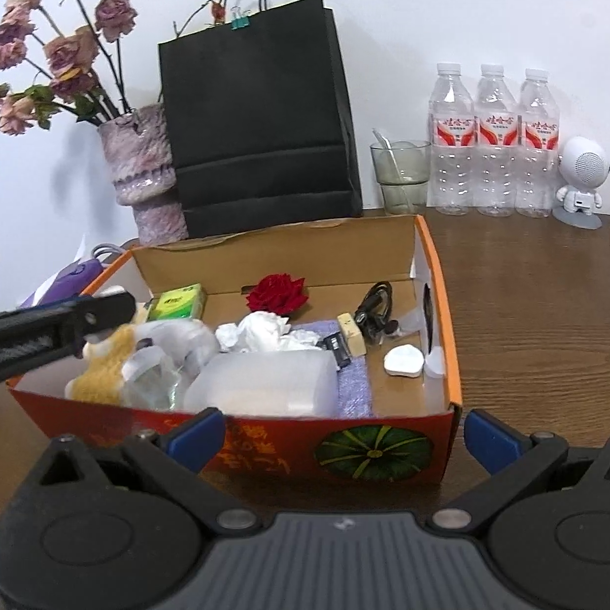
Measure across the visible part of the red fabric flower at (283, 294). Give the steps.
Actual span ≈ 5.2 cm
Edges: (252, 290), (307, 298)
Apparent span = √((307 - 252)² + (298 - 290)²) = 56 px
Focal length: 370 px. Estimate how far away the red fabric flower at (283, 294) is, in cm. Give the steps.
Distance from the camera = focal length · actual span / apparent span = 370 · 5.2 / 56 = 34.4 cm
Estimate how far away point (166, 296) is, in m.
0.366
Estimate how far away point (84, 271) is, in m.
0.358
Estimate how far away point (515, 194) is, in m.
0.477
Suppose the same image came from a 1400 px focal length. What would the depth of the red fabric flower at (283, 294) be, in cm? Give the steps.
Distance from the camera = focal length · actual span / apparent span = 1400 · 5.2 / 56 = 130.0 cm
